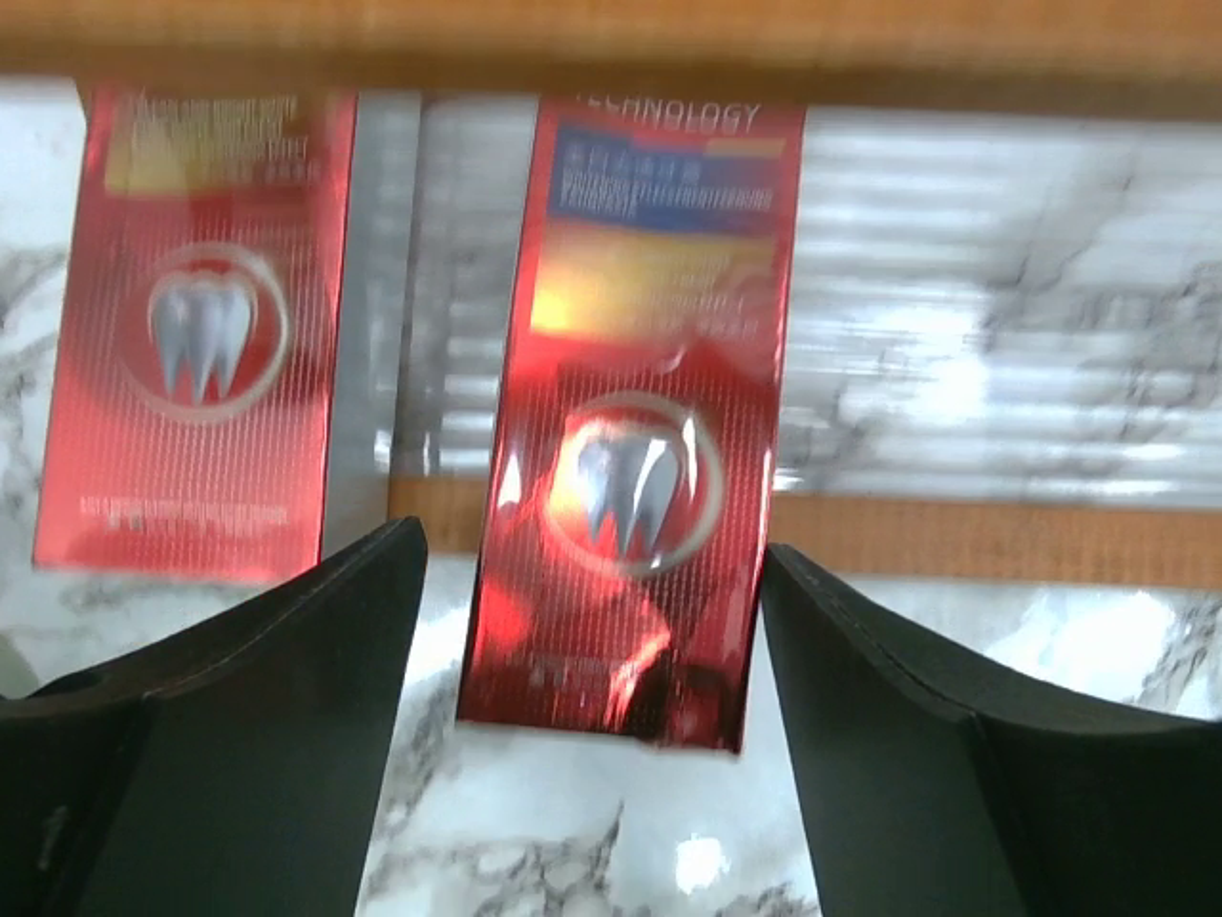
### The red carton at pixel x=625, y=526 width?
5.4 centimeters

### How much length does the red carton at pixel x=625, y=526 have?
12.5 centimeters

